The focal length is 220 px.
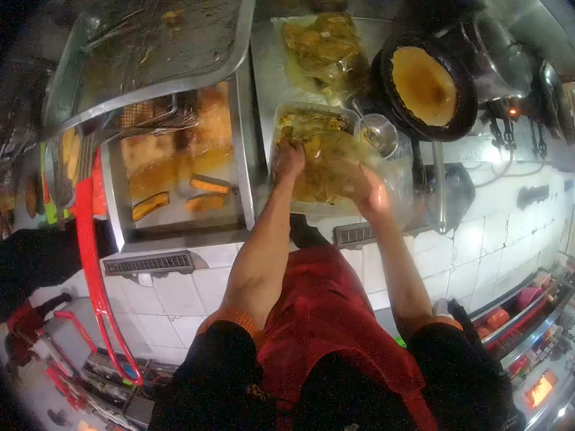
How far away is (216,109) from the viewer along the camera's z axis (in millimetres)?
460

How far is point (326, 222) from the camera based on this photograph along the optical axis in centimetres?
133.4

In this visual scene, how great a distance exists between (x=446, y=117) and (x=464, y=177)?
0.56 metres

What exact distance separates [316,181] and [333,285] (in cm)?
26.6

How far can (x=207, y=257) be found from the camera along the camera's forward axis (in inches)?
54.55

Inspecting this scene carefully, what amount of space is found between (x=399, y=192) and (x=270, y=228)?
264 mm

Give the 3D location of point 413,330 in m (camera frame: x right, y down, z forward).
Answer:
(0.243, 0.229, 0.340)

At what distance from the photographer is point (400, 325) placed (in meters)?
0.36

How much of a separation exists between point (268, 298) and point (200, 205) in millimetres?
286

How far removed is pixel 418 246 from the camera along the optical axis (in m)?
1.42

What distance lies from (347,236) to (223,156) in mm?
1086

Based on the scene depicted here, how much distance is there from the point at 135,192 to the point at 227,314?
461 mm

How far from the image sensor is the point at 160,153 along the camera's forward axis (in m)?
0.49

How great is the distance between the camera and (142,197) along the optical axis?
0.51 m

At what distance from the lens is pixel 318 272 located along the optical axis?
1.880 ft

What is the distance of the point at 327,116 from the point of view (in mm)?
586

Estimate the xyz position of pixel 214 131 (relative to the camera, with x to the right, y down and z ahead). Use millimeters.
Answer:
(-175, -197, 476)

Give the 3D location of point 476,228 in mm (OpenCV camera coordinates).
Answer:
(1632, 117, 1411)
